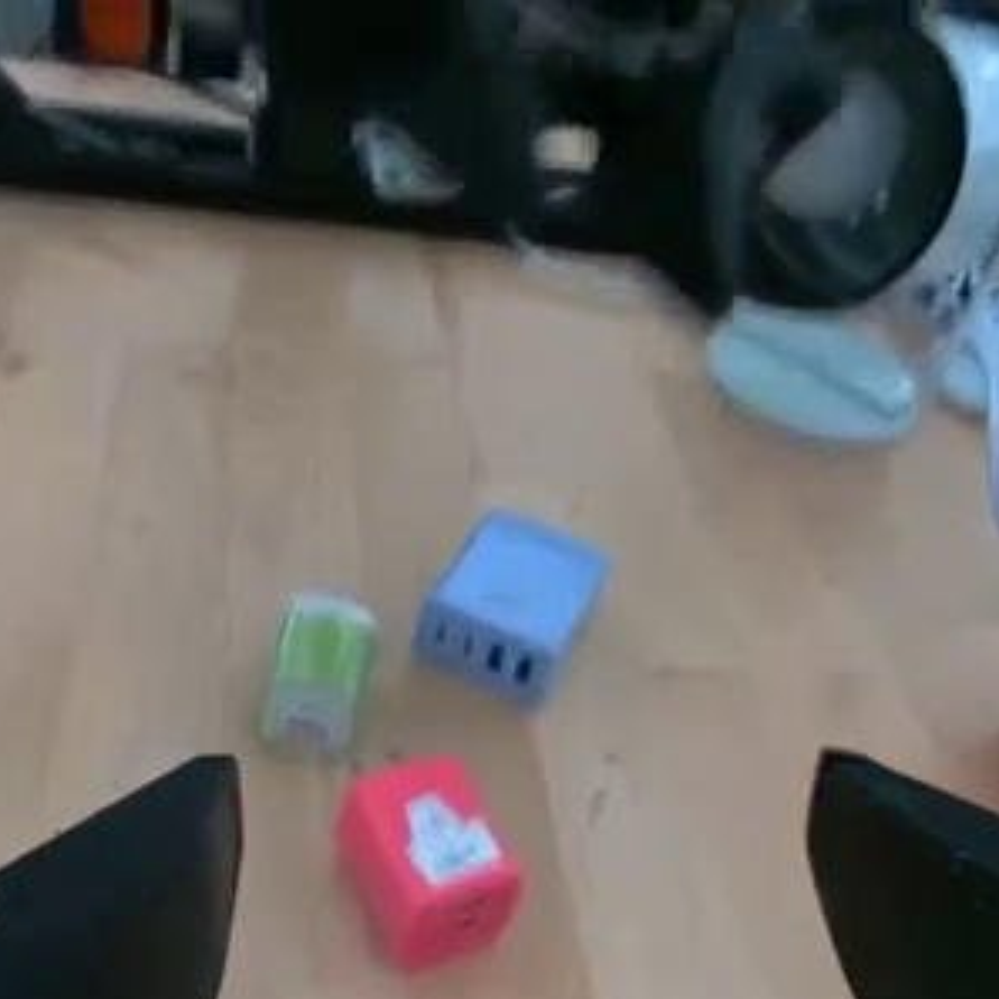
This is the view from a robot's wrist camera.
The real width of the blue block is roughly 43 mm.
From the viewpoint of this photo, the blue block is 328 mm away.
